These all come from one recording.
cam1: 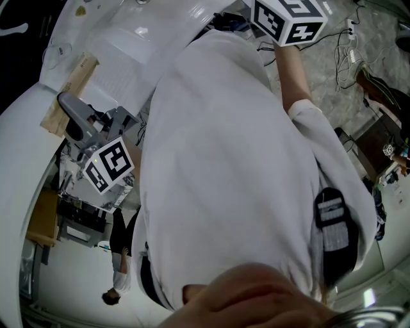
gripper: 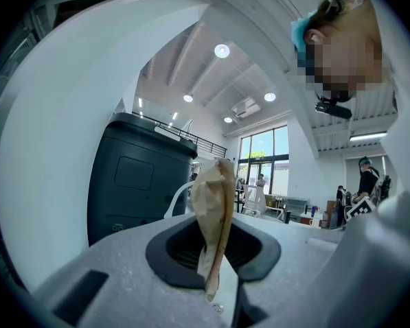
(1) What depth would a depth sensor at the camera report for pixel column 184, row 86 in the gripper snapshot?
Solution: 4.68 m.
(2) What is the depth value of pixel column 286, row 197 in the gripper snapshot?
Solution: 3.49 m.
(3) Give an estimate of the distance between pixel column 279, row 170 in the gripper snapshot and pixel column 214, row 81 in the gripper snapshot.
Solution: 5.31 m.
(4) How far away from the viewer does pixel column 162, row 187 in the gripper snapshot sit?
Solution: 0.49 m.
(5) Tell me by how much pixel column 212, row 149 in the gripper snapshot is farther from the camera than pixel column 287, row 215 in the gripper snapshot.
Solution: 5.70 m.
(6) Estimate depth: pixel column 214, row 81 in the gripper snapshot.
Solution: 4.16 m.
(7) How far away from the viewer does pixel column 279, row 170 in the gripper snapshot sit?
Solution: 4.30 m.
